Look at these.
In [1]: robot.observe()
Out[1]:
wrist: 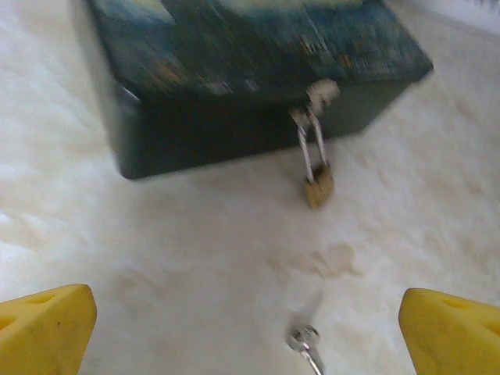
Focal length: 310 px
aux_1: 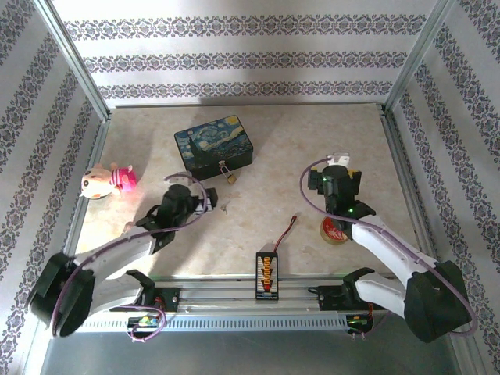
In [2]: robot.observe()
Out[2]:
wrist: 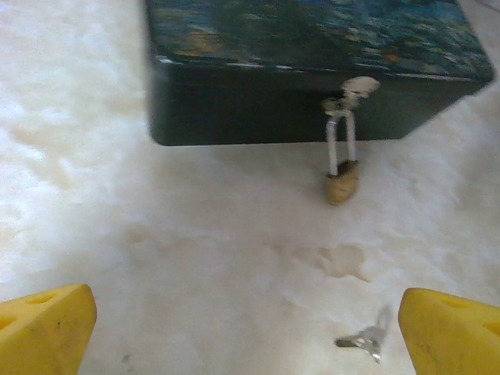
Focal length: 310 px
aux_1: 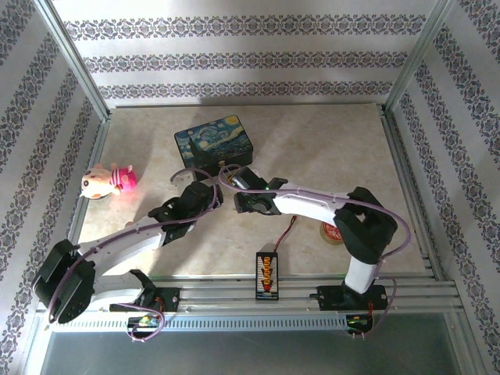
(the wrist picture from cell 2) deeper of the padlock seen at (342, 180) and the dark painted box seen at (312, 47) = padlock
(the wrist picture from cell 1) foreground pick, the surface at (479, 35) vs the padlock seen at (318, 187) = padlock seen at (318, 187)
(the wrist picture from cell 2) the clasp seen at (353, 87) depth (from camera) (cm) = 18.5
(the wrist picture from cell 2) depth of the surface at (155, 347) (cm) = 17.1
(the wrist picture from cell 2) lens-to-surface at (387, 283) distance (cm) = 23.1
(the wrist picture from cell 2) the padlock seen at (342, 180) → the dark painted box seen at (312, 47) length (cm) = 9.5
